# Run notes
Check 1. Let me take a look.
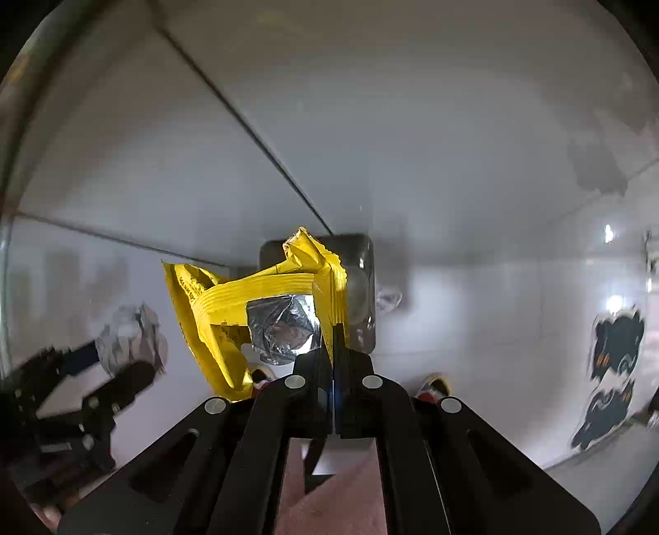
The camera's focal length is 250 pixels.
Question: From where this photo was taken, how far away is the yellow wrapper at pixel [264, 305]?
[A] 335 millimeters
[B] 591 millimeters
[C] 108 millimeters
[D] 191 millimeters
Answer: C

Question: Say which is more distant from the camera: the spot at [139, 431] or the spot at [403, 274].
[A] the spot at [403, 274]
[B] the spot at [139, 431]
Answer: A

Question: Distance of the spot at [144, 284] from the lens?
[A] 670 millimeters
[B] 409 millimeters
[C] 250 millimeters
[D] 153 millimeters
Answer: B

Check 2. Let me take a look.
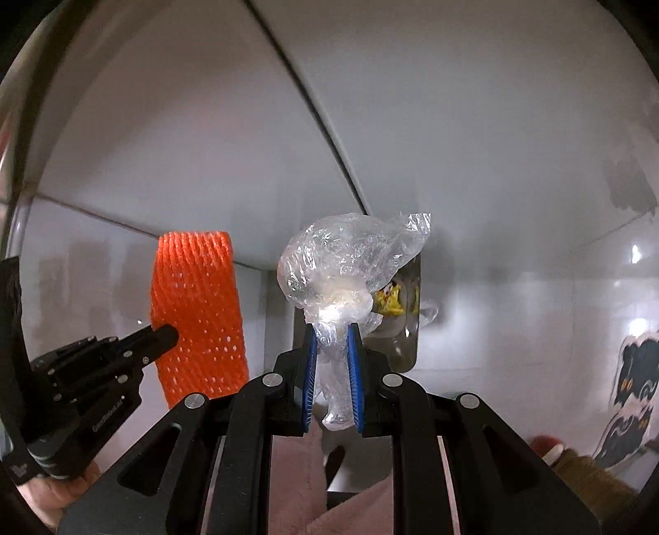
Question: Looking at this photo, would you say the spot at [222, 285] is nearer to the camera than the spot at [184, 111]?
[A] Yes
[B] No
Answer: B

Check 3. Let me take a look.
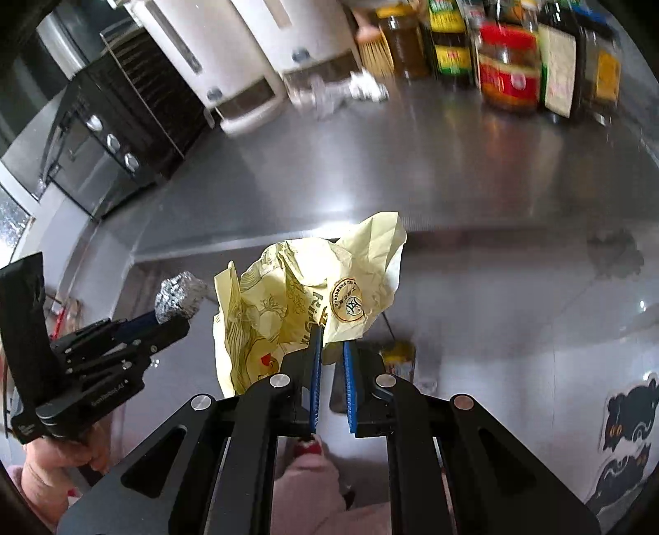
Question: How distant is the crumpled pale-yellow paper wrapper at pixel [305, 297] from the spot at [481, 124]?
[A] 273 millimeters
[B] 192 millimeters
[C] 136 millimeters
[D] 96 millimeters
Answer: A

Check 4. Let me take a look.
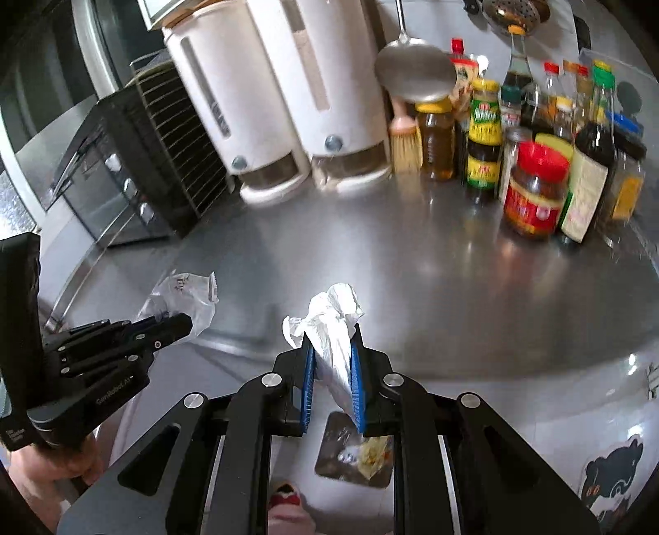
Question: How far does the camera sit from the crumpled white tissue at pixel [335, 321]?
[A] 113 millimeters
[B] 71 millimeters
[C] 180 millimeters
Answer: A

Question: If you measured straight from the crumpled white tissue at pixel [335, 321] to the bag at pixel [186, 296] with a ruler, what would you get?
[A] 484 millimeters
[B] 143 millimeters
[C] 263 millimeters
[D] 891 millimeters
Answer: B

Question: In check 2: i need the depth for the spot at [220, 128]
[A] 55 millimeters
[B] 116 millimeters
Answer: B

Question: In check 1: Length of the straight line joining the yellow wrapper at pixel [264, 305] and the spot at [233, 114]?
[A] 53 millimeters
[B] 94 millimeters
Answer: B

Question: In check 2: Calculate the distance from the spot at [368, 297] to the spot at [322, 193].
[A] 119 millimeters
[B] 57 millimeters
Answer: A

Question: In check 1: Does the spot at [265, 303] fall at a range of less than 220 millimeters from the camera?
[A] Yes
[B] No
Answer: A

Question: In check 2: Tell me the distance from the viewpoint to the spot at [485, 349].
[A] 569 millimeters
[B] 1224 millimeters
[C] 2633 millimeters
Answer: A

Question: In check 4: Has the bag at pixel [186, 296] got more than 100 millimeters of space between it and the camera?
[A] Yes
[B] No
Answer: A

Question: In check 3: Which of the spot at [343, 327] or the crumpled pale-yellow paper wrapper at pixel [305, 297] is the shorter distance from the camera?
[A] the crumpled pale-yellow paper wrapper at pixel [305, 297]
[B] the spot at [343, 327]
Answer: B

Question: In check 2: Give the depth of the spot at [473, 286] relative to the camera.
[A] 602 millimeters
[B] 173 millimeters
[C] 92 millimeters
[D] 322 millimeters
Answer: A

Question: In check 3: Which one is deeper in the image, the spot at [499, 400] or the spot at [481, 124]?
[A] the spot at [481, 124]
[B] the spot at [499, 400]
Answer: A

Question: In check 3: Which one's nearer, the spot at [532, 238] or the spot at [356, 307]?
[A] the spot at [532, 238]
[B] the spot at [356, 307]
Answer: B

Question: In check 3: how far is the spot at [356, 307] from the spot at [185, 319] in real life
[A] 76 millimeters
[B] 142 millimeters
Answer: B

